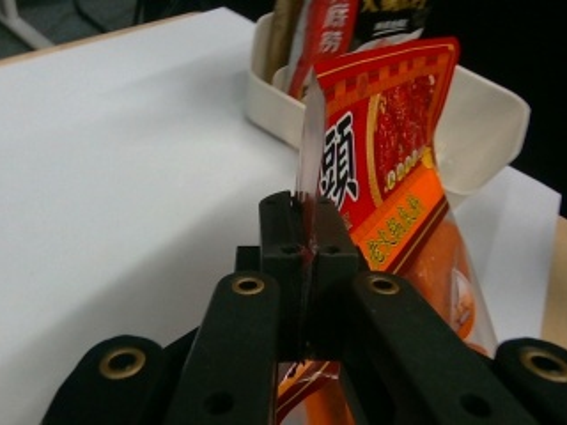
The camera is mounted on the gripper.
Operator: From where this photo was taken, how far away is the surface at <202, 255> in inches?
Robot: approximately 10 inches
Operator: Is the surface at <364, 275> located more distant from the camera compared to the surface at <225, 188>? True or false?
Robot: false
Operator: Work out how far the surface at <461, 110> is from the camera's viewpoint. In inches, please.
Robot: approximately 16 inches
Operator: In this picture, how far from the camera is the surface at <84, 18> in inches?
Robot: approximately 66 inches
Operator: For this image, is the camera closer to the surface at <332, 346> or not, when compared with the surface at <6, 52>? True or false?
Robot: true
Operator: Next, the distance between the surface at <202, 255> and the surface at <364, 275>. In inches, please.
Robot: approximately 8 inches
